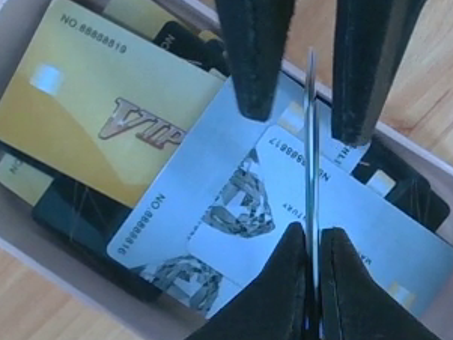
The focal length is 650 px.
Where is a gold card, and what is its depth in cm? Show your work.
Location: (103, 103)
Edges: (20, 63), (177, 145)
Size in the image = √((177 - 20)² + (145 - 63)²) = 177 px
Actual size ≈ 6.1 cm
Distance from the camera = focal length × actual size / size in the image = 650 × 6.1 / 177 = 22.4 cm
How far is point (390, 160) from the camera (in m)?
0.233
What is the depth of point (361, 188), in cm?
23.1
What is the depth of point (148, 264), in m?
0.224
